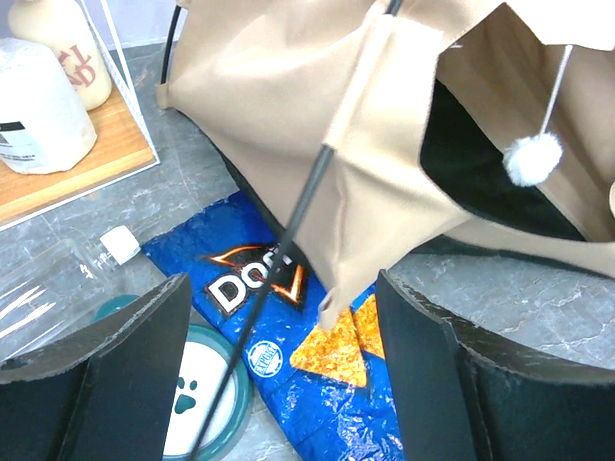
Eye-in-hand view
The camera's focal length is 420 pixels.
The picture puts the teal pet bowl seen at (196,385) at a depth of 35 centimeters.
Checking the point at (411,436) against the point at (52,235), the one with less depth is the point at (411,436).
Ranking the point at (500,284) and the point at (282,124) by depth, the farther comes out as the point at (500,284).
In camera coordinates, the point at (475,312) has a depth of 42 centimeters.
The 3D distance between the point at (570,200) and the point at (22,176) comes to 60 centimeters.
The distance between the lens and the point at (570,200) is 43 centimeters.
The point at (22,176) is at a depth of 46 centimeters.
